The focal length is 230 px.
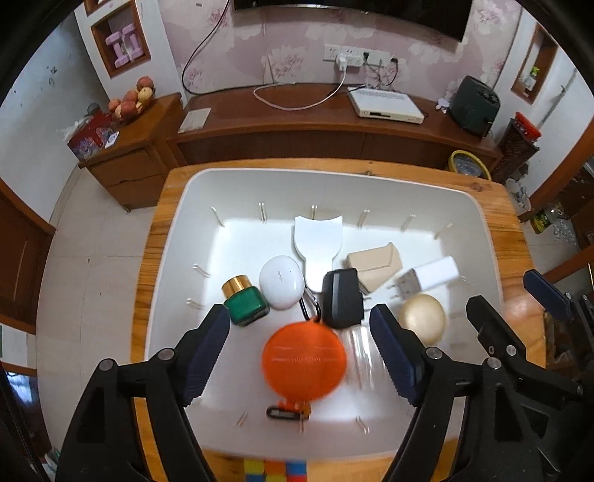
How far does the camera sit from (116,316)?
0.830m

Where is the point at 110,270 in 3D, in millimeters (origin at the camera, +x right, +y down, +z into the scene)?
(-1023, 122, 931)

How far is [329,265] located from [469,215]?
17.5 cm

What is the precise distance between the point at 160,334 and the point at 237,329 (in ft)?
0.289

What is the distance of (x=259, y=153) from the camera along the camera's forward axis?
3.153 feet

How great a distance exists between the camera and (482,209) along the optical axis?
0.295m

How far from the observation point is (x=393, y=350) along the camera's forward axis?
81mm

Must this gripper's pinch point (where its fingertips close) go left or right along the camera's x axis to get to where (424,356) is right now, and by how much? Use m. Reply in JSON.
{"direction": "right", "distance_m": 0.048}

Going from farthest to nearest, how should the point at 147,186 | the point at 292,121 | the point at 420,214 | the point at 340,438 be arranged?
1. the point at 147,186
2. the point at 292,121
3. the point at 420,214
4. the point at 340,438

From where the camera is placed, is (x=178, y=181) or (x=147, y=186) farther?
(x=147, y=186)

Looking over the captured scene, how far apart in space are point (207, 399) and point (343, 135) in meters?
0.968

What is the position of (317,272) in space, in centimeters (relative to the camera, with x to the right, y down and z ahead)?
(2.0, 2.6, 23.3)

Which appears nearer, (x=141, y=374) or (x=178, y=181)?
(x=141, y=374)

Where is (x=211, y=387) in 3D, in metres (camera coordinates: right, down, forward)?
(-0.091, 0.147, 0.195)

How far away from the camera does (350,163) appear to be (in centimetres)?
32.1

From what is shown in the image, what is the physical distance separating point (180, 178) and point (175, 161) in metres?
0.752

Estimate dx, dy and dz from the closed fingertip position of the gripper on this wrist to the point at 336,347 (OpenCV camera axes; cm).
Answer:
(3.3, 5.1, 5.2)

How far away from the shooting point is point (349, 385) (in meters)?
0.199

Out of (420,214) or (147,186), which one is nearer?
(420,214)

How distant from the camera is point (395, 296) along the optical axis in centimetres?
23.8

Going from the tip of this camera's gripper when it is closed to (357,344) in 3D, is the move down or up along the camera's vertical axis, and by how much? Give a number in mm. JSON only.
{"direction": "down", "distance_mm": 66}

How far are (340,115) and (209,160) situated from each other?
0.633m

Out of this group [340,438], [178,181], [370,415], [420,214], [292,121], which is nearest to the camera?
[340,438]

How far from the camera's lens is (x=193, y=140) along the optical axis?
2.781 ft

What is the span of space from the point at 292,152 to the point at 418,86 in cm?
84.0

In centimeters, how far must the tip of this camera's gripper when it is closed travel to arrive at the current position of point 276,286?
8.7

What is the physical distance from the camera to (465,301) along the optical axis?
0.202 metres
